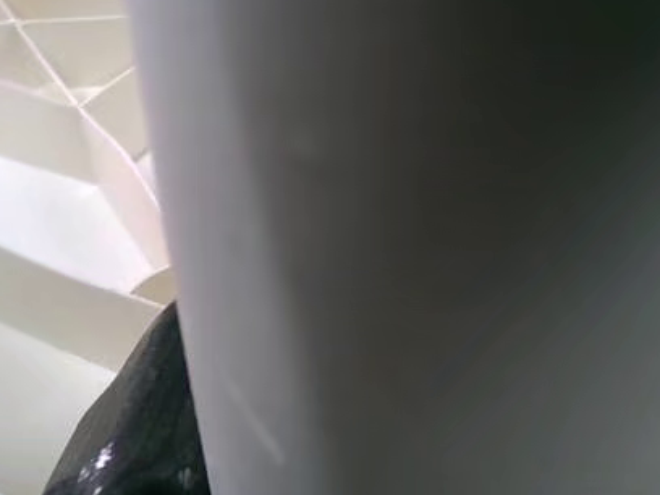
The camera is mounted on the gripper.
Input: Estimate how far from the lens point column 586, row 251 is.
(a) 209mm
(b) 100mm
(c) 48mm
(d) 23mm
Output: c
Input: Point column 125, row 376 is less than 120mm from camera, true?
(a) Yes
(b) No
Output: a
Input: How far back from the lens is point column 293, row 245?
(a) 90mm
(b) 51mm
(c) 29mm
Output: b
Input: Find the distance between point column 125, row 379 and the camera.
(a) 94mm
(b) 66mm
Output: b
